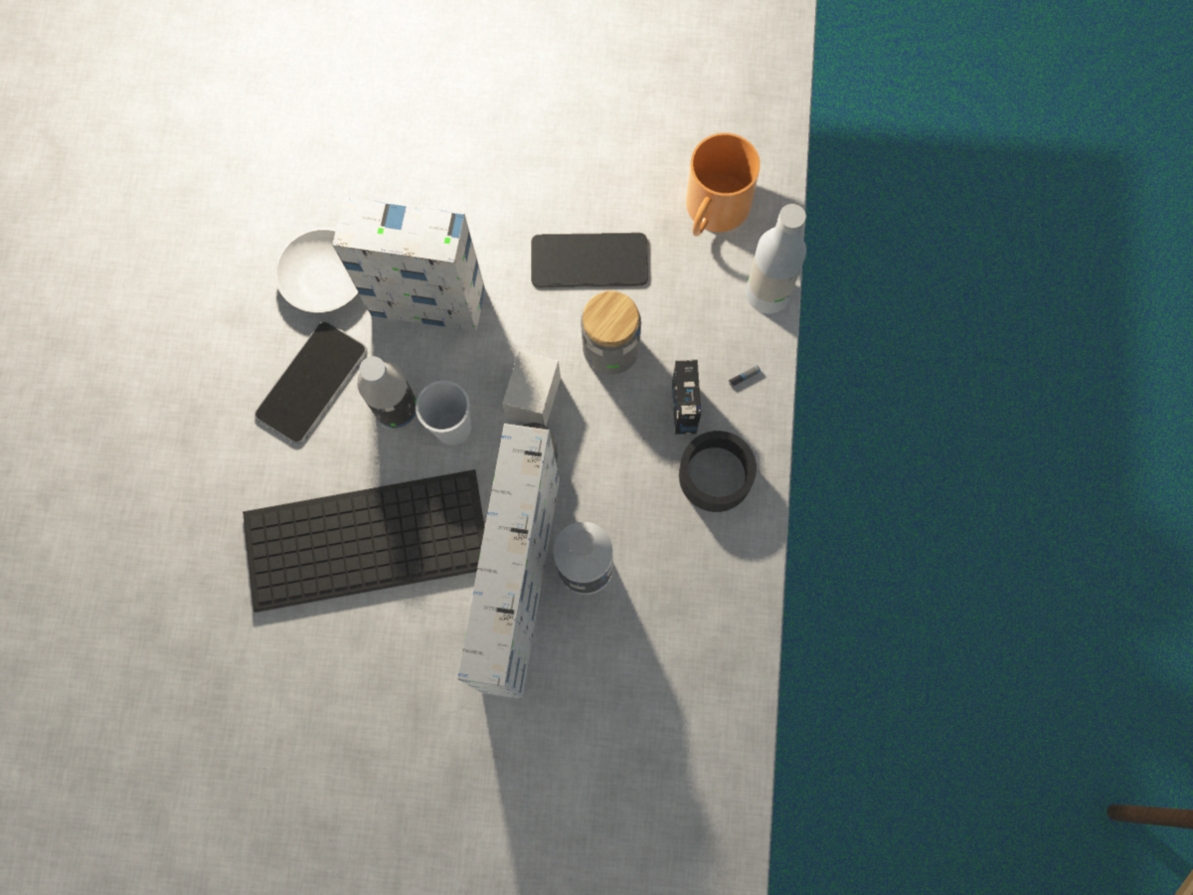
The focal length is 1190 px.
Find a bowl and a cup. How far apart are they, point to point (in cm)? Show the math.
Bowl: pixel (313, 272), depth ≈ 161.4 cm
Cup: pixel (444, 412), depth ≈ 155.2 cm
Difference across the image ≈ 26.6 cm
Depth difference = 161.4 - 155.2 = 6.2 cm
Straight-line distance = sqrt(difference across the image^2 + depth difference^2) = sqrt(26.6^2 + 6.2^2) = 27.3 cm
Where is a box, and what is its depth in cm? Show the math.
Pixel: (531, 388)
Edges: (509, 382), (554, 395)
Size in the image = sqrt((554 - 509)^2 + (395 - 382)^2) = 47 px
Real size ≈ 5.9 cm
Depth = focal length * real size / size in the image = 1190 * 5.9 / 47 = 149.4 cm
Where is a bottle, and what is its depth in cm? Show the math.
Pixel: (584, 558)
Edges: (554, 558), (612, 558)
Size in the image = 612 - 554 = 58 px
Real size ≈ 6.8 cm
Depth = focal length * real size / size in the image = 1190 * 6.8 / 58 = 139.5 cm
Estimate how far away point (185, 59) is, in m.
1.708
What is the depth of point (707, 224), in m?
1.608
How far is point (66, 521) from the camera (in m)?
1.534
